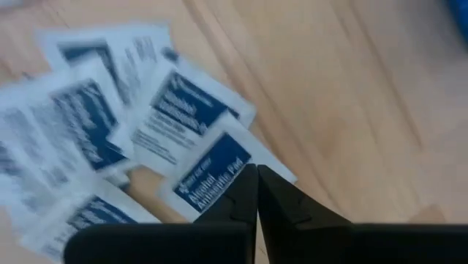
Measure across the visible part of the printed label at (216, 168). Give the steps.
Physical size ≈ 3.7 cm
Endpoints: (187, 202), (239, 144)
Apparent size = √((239 - 187)² + (202 - 144)²) = 78 px
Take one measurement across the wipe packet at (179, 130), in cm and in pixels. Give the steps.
Physical size ≈ 4.9 cm
Endpoints: (154, 170), (213, 79)
Apparent size = √((213 - 154)² + (170 - 79)²) = 108 px
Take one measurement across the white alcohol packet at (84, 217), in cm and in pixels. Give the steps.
Physical size ≈ 5.1 cm
Endpoints: (21, 243), (132, 199)
Apparent size = √((132 - 21)² + (243 - 199)²) = 119 px
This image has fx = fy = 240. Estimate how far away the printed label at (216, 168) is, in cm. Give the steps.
Depth = focal length × physical size / apparent size = 240 × 3.7 / 78 = 11.4 cm
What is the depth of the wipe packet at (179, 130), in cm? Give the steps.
Depth = focal length × physical size / apparent size = 240 × 4.9 / 108 = 10.9 cm
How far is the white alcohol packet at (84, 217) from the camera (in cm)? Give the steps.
Depth = focal length × physical size / apparent size = 240 × 5.1 / 119 = 10.3 cm
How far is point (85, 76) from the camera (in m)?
0.101
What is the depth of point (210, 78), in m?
0.109
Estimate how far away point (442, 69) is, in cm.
12.6
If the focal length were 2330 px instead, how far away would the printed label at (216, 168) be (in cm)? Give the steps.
Depth = focal length × physical size / apparent size = 2330 × 3.7 / 78 = 110.5 cm
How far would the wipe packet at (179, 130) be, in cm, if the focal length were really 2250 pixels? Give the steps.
Depth = focal length × physical size / apparent size = 2250 × 4.9 / 108 = 102.1 cm
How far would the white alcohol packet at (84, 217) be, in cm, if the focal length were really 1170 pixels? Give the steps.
Depth = focal length × physical size / apparent size = 1170 × 5.1 / 119 = 50.1 cm
